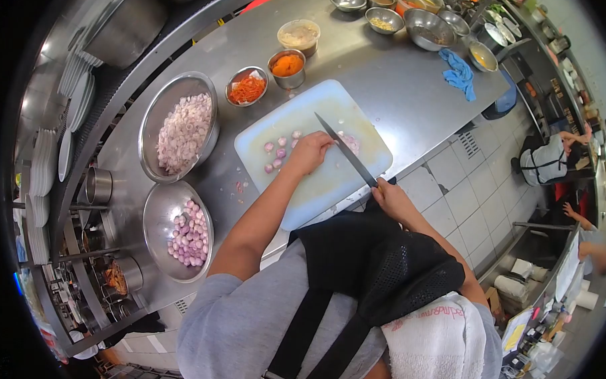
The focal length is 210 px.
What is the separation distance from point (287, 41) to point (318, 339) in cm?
76.0

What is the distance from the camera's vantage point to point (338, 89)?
587 mm

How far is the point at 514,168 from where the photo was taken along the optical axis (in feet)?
3.877

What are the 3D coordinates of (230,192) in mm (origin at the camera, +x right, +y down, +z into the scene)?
(-232, 11, 634)

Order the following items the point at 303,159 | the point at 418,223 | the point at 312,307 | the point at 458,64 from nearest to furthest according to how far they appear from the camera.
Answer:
1. the point at 312,307
2. the point at 418,223
3. the point at 303,159
4. the point at 458,64

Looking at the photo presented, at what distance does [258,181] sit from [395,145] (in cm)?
42.9

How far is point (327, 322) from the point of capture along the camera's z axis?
0.557 feet

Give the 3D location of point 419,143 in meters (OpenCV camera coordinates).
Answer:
(0.372, -0.148, 0.573)

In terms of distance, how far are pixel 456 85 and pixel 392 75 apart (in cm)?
27.8

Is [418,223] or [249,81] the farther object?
[249,81]

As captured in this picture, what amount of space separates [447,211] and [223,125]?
156.9 cm

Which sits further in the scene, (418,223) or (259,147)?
(259,147)

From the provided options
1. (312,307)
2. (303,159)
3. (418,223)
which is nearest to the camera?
(312,307)

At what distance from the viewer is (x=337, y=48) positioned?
0.635m

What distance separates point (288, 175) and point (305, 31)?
0.520m

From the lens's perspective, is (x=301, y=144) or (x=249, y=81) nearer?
(x=301, y=144)

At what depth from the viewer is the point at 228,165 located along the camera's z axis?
2.132 ft

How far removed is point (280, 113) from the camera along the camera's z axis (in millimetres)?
611

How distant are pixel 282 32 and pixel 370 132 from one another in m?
0.472

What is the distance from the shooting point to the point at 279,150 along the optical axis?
0.566m

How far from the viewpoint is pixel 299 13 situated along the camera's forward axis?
2.242 feet

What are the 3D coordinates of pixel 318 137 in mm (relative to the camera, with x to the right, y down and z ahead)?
(36, -125, 487)

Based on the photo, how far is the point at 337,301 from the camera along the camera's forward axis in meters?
0.199
